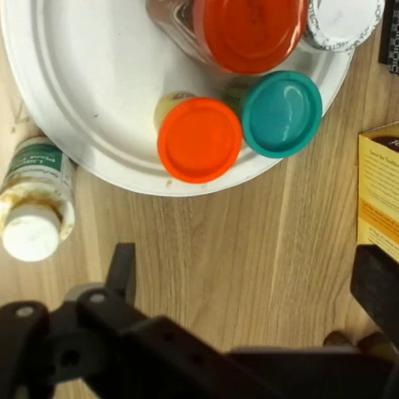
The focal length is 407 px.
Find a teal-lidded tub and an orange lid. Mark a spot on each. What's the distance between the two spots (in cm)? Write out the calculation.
Teal-lidded tub: pixel (282, 115), depth ≈ 23.9 cm
Orange lid: pixel (199, 140), depth ≈ 23.4 cm
Offset in the image plane ≈ 5.2 cm
Depth offset = 23.9 - 23.4 = 0.5 cm
Total distance = √(offset in the image plane² + depth offset²) = √(5.2² + 0.5²) = 5.2 cm
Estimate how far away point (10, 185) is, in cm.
20.6
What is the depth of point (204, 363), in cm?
8.3
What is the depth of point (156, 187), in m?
0.28
